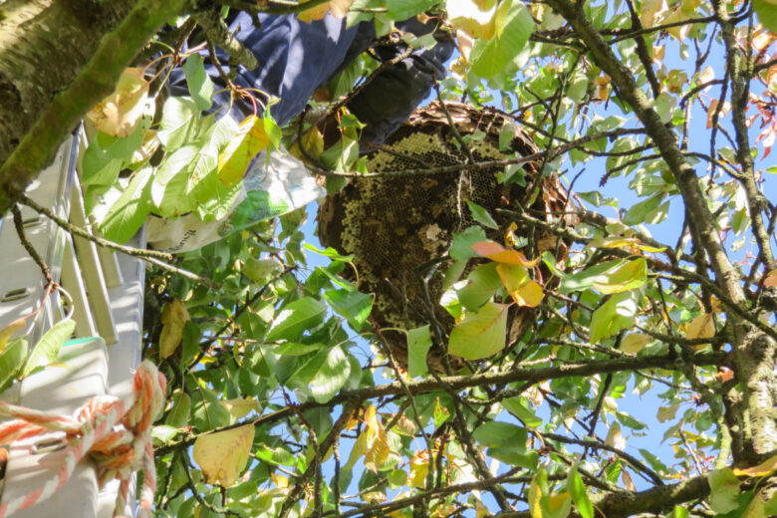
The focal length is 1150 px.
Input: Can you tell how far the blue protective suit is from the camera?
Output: Maybe 1.68 m.
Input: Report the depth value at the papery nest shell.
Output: I'd say 1.78 m.
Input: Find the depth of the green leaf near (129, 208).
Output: Around 1.22 m.
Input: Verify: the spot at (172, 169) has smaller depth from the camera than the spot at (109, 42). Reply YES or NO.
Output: NO.
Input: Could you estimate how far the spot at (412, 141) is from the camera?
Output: About 1.85 m.
